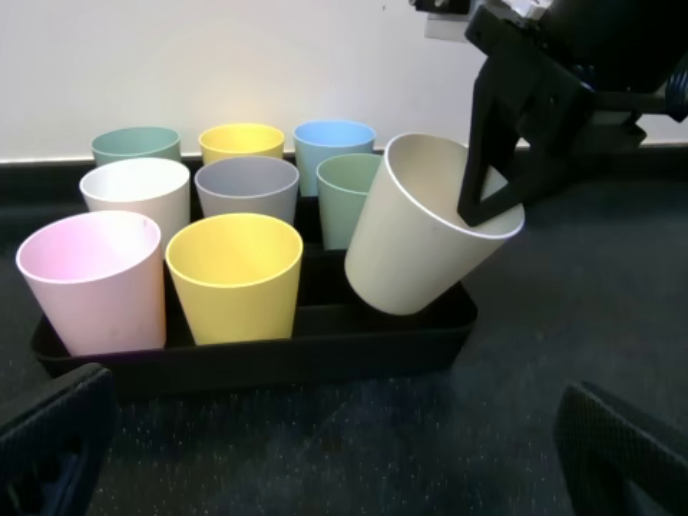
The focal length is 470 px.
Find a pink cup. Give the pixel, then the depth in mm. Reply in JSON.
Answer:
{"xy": [91, 280], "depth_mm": 225}

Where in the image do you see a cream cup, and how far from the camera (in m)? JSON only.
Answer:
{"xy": [414, 228], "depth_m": 0.225}

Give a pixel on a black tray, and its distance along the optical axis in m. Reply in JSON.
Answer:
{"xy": [291, 357], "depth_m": 0.277}

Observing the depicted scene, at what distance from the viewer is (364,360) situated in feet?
0.95

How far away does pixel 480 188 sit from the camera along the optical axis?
0.784 feet

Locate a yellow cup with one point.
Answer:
(232, 273)

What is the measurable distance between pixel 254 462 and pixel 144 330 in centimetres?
10.0

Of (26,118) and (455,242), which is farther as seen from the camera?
(26,118)

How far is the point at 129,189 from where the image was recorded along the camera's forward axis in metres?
0.36

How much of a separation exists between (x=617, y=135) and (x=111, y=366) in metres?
0.27

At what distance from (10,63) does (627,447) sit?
1.754ft

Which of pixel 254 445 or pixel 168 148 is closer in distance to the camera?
pixel 254 445

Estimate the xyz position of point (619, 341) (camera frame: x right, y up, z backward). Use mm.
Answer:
(194, -59, -340)

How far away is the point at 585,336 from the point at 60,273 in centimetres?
35.4

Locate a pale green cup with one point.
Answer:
(343, 187)

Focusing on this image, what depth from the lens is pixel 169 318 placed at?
317mm

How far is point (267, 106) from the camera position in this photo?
47.0cm

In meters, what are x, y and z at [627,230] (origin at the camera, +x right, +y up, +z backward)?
(0.296, 0.029, -0.507)

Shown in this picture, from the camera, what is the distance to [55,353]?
0.874 ft

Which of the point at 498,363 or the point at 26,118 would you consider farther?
the point at 26,118

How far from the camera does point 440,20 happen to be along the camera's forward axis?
0.24 metres

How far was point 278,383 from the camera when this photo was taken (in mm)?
288
